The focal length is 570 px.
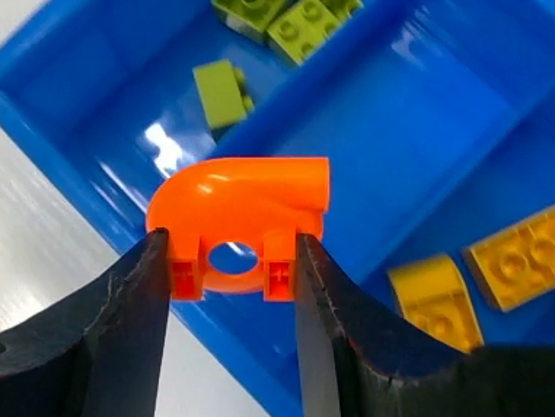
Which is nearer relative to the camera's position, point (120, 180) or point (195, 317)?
point (195, 317)

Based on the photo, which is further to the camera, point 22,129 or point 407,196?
point 407,196

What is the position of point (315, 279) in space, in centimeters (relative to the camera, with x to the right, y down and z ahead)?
(0.7, 1.3, 11.1)

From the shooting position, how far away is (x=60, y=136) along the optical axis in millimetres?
292

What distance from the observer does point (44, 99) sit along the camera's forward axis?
26.3 centimetres

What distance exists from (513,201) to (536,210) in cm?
1.2

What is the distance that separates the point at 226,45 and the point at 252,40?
16 millimetres

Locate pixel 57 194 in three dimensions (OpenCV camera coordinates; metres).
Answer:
(-0.120, -0.008, 0.307)

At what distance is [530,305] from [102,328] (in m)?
0.259

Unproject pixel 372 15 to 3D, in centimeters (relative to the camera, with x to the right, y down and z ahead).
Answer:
(4.5, -9.2, 27.0)

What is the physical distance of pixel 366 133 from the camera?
304 millimetres

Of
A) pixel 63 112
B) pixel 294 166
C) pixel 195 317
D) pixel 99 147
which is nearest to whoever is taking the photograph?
pixel 294 166

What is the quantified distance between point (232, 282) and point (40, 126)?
13.2 centimetres

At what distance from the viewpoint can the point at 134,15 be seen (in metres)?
0.268

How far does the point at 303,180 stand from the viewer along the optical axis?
0.138 metres

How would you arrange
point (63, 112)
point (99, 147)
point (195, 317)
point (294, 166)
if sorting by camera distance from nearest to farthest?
point (294, 166), point (195, 317), point (63, 112), point (99, 147)

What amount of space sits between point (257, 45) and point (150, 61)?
59mm

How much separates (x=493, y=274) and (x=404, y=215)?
0.051 m

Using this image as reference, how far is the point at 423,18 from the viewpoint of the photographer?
0.990 ft

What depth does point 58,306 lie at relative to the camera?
0.316ft

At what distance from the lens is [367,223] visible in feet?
0.980

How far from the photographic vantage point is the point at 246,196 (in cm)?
13.9

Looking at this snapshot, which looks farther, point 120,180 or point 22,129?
point 120,180
